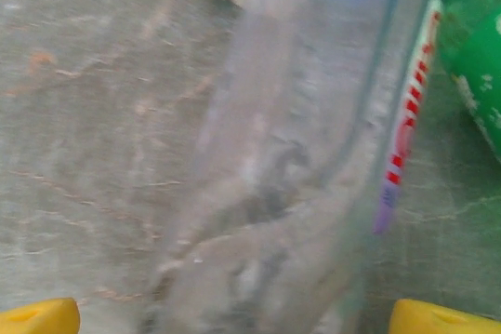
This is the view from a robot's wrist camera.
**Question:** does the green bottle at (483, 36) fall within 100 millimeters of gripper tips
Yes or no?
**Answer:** yes

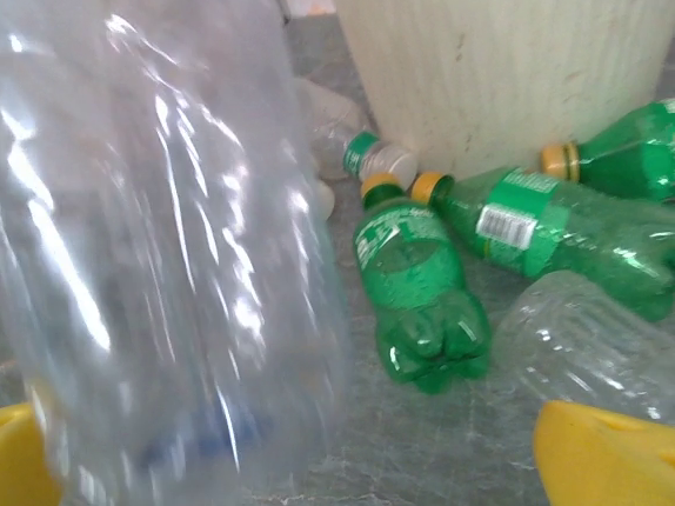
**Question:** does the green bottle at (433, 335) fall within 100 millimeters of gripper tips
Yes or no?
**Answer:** no

